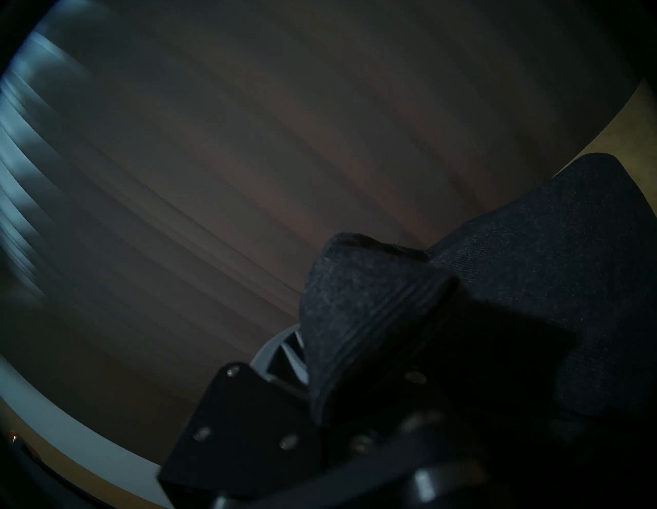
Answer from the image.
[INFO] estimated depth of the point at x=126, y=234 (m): 0.960
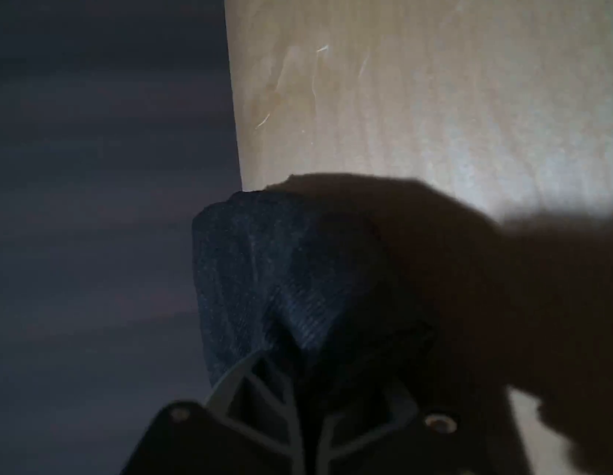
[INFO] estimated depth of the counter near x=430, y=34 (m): 0.107
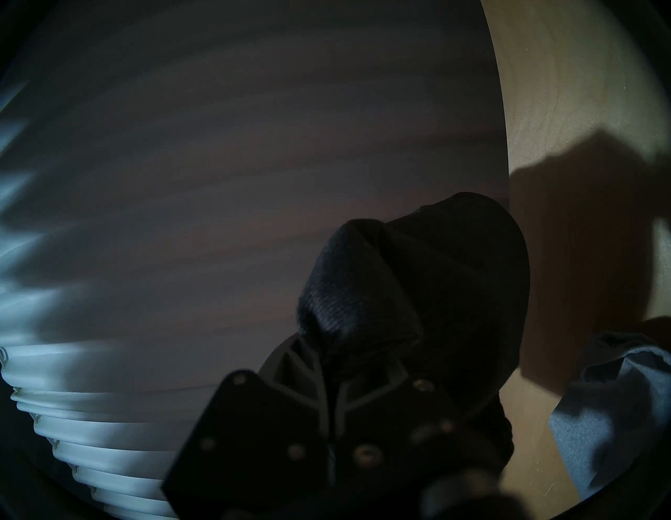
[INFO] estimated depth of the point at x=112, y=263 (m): 0.713
